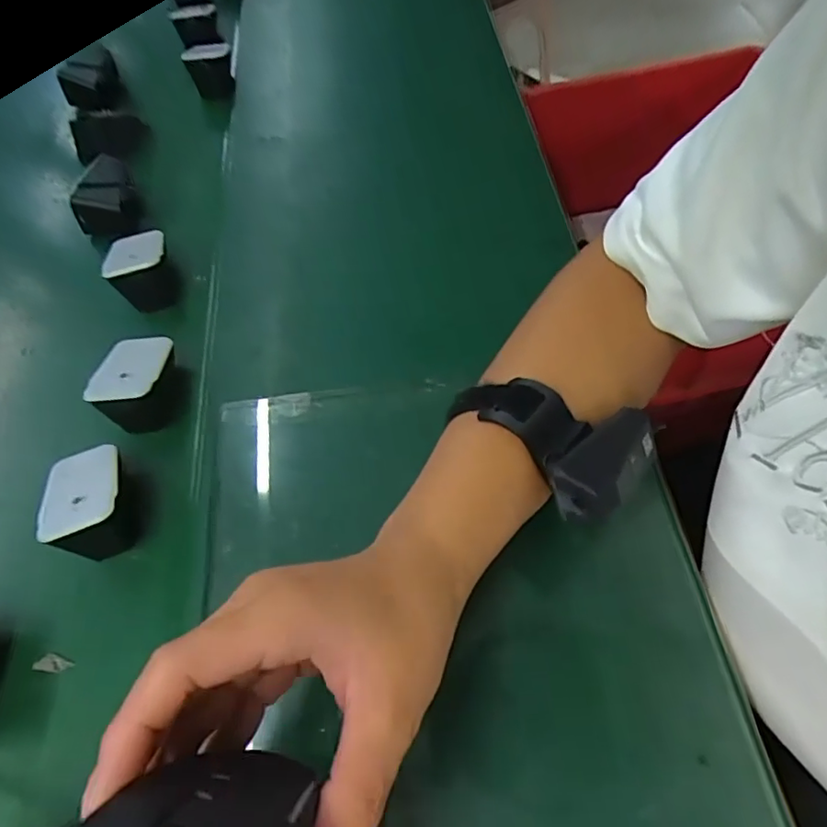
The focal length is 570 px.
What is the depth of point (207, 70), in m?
0.577
